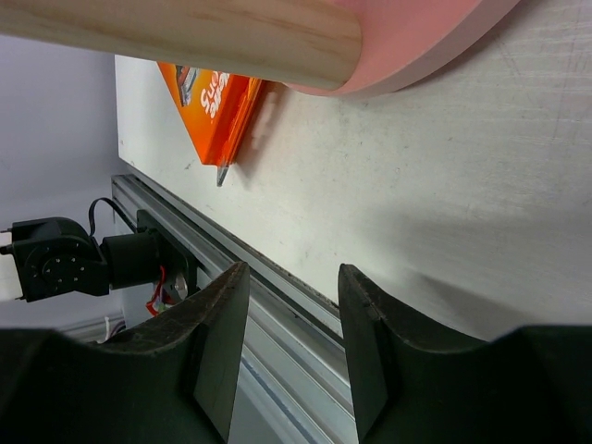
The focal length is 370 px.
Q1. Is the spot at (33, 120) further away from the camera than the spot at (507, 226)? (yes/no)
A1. yes

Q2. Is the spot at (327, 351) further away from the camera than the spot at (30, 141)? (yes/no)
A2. no

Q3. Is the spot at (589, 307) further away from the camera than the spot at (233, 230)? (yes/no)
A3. no

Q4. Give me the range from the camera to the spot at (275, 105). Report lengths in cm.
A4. 22.6 centimetres

